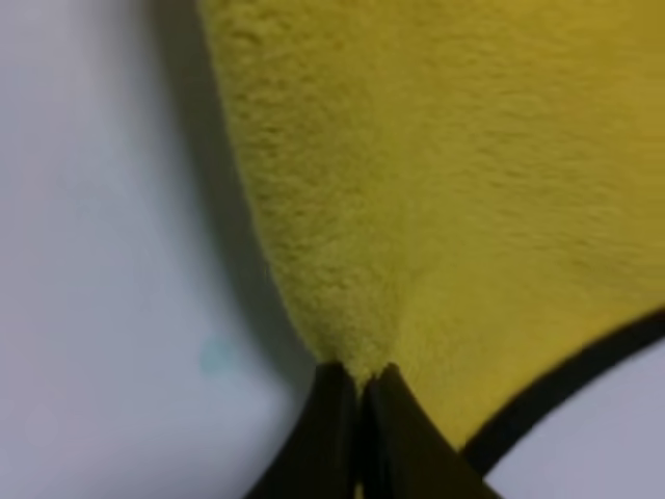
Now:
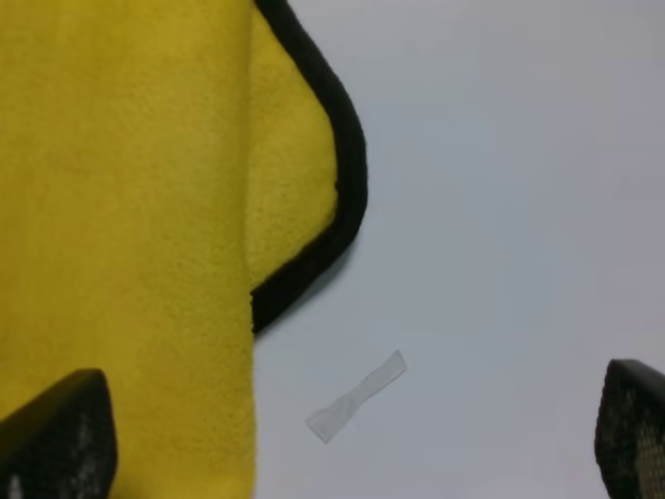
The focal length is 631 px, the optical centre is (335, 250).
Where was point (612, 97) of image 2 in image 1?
out of view
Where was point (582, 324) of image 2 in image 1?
out of view
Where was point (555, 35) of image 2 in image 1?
out of view
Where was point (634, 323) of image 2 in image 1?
out of view
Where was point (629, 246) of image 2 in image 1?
out of view
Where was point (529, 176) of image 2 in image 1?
out of view
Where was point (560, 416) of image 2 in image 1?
out of view
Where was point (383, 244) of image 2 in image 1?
out of view
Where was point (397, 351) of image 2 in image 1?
out of view
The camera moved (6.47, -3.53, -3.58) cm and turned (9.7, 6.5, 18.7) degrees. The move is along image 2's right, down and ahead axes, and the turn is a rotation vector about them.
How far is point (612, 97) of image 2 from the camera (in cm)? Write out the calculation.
In image 1: out of view, so can't triangulate
Depth ≈ 24.8 cm
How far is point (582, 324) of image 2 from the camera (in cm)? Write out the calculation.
In image 1: out of view, so can't triangulate
Depth ≈ 23.5 cm
